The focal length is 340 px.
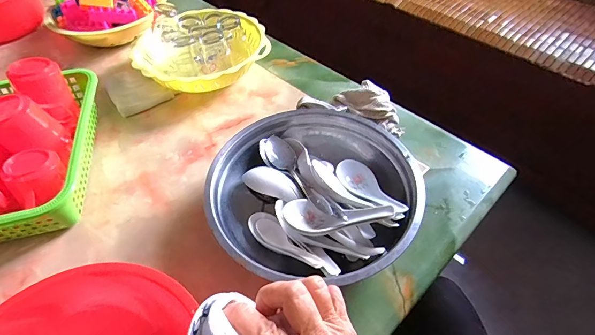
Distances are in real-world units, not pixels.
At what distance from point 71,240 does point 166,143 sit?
0.194m

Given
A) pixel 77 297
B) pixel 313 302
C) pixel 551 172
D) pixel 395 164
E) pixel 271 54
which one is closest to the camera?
pixel 313 302

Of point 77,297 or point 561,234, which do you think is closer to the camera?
point 77,297

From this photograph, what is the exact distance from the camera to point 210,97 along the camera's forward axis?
2.102ft

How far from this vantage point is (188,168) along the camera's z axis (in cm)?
53.5

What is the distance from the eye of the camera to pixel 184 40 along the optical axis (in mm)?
599

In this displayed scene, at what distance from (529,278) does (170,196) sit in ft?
3.785

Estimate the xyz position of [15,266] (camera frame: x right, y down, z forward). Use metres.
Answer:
(-0.360, 0.126, 0.440)

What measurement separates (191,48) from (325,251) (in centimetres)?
45.7

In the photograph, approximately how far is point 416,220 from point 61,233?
0.460 m

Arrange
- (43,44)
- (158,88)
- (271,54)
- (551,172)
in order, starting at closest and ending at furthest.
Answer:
1. (158,88)
2. (271,54)
3. (43,44)
4. (551,172)

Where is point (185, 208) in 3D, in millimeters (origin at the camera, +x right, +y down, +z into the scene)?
(-157, 57, 484)

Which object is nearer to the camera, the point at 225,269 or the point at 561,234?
the point at 225,269

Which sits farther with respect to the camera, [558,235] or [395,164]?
[558,235]

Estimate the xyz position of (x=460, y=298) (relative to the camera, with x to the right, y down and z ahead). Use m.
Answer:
(0.224, 0.180, 0.473)

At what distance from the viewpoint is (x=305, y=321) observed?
8.90 inches

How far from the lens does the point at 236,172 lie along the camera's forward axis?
18.67 inches

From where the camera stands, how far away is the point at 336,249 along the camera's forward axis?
40.4 centimetres

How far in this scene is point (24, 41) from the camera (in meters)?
0.804

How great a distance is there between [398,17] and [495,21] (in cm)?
25.7

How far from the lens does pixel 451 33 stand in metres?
0.914

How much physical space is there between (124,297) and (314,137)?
12.53 inches

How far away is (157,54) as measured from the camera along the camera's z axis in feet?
2.177
